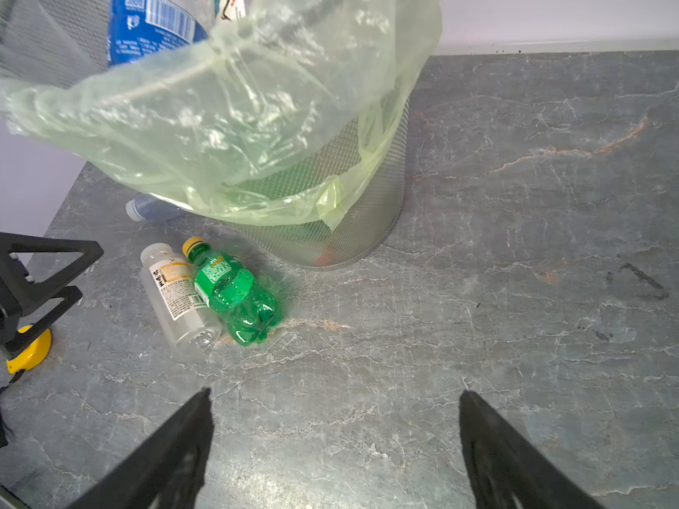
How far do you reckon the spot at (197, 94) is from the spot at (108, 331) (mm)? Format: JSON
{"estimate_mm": 461}
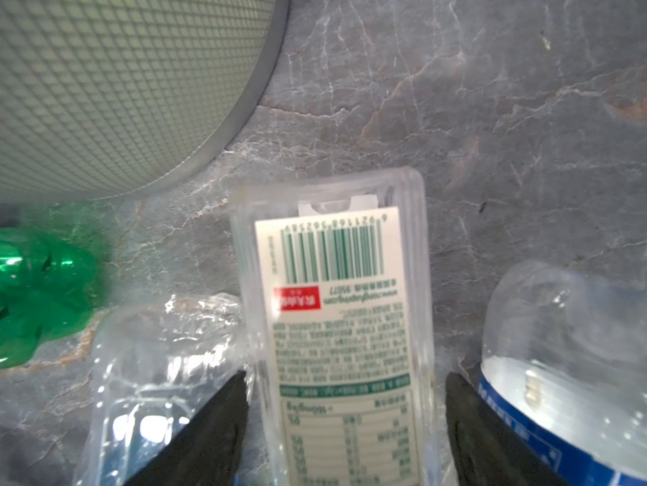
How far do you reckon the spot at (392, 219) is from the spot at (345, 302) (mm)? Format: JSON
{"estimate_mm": 23}
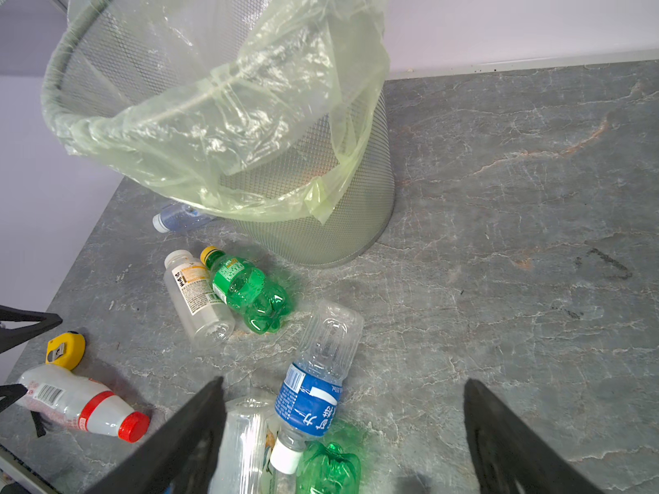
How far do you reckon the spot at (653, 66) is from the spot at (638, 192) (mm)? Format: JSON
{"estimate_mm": 195}
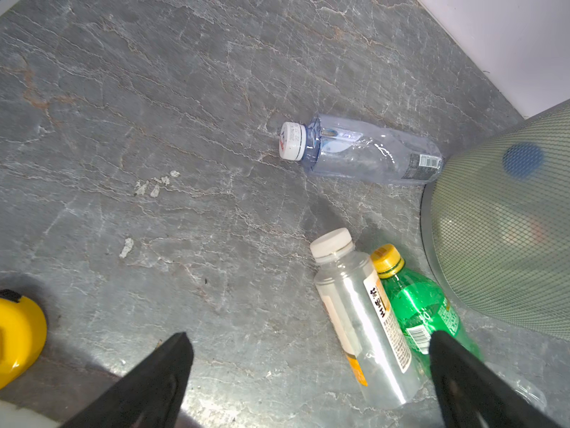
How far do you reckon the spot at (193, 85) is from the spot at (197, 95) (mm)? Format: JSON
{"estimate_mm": 10}
